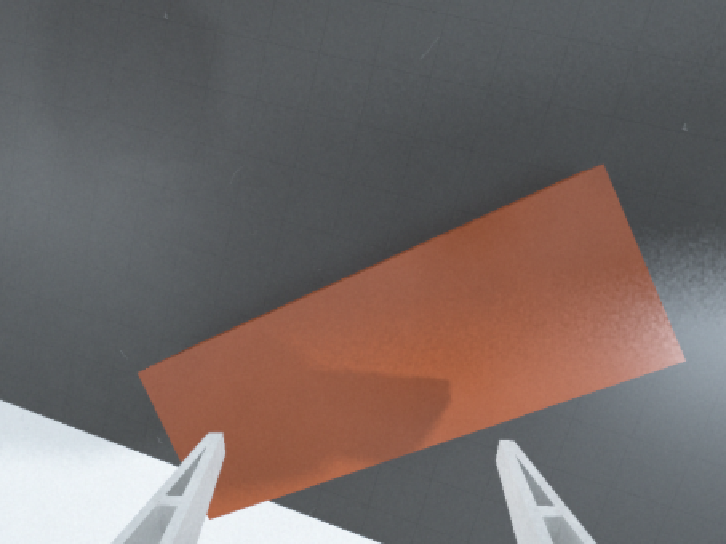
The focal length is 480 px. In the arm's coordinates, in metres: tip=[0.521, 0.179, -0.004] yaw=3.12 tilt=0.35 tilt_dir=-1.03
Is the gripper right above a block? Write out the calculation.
Block: pixel (422, 346)
Spot straight below the gripper: (382, 397)
Gap right in the picture ~ 0.012 m
Gap up in the picture ~ 0.016 m
Picture right, in the arm's axes = (cos(yaw), sin(yaw)) = (cos(3.12), sin(3.12)) = (-1.000, 0.022)
Picture up, in the arm's axes = (-sin(yaw), cos(yaw)) = (-0.022, -1.000)
Move = gap right * picture right + gap up * picture up = 0.012 * (-1.000, 0.022) + 0.016 * (-0.022, -1.000) = (-0.012, -0.016) m
Goal = tip + move = (0.521, 0.179) + (-0.012, -0.016) = (0.509, 0.163) m
Length of the move = sqrt((-0.012)**2 + (-0.016)**2) = 0.02000 m
Lined up (within 0.02 m)? 0.02000 >= 0.02, so no
